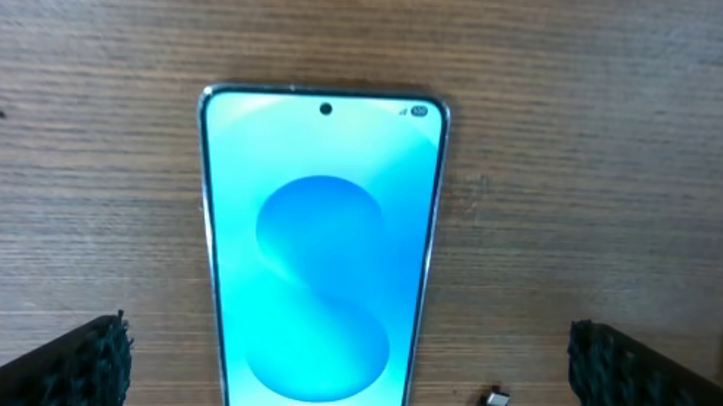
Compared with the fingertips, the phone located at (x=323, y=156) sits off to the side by 1 centimetre left.
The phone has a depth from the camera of 14 centimetres.
